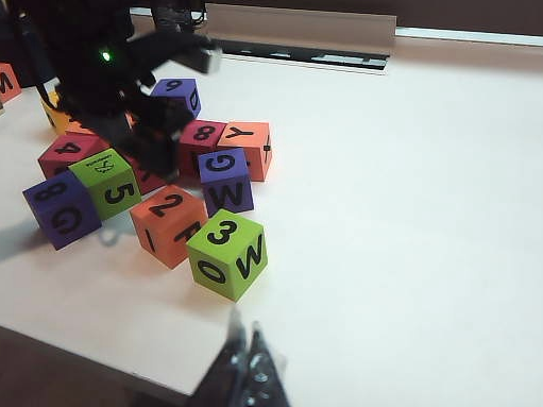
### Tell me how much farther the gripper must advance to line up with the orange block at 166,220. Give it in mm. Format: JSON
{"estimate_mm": 286}

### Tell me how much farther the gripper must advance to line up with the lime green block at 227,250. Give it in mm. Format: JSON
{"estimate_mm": 244}

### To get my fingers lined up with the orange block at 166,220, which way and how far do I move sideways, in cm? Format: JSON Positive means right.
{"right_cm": -11.4}

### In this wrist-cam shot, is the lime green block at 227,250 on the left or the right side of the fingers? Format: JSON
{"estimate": "left"}

